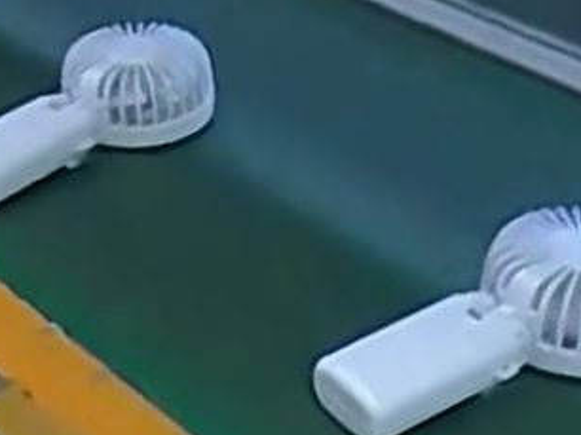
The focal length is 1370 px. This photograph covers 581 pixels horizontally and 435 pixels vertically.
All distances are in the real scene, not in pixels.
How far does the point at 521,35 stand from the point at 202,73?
237 millimetres

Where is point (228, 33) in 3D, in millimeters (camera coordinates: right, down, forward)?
(-43, -127, 943)

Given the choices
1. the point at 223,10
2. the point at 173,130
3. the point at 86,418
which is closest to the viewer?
the point at 86,418

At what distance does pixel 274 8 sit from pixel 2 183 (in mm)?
315

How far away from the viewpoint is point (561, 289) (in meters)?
0.613

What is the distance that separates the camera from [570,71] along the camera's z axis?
34.41 inches

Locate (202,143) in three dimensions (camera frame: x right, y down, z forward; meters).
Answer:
(-0.050, -0.042, 0.777)

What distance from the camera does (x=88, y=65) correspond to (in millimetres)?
765

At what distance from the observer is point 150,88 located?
764 millimetres

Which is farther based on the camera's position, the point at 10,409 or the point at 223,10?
the point at 223,10

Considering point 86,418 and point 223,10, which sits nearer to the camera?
point 86,418

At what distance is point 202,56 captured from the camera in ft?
2.567

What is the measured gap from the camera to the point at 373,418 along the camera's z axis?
0.564 metres

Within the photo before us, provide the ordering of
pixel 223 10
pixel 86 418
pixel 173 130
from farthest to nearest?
pixel 223 10 → pixel 173 130 → pixel 86 418

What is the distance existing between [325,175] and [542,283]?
0.222m

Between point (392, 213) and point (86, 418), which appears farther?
point (392, 213)

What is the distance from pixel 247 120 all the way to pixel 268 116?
22 millimetres

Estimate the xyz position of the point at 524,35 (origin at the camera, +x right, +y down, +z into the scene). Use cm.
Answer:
(15.3, -11.9, 90.3)

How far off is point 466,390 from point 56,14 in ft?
2.258

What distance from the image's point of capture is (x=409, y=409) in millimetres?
573

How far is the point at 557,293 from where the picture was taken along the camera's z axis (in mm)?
612

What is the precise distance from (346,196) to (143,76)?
140mm

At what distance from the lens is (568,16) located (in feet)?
3.232
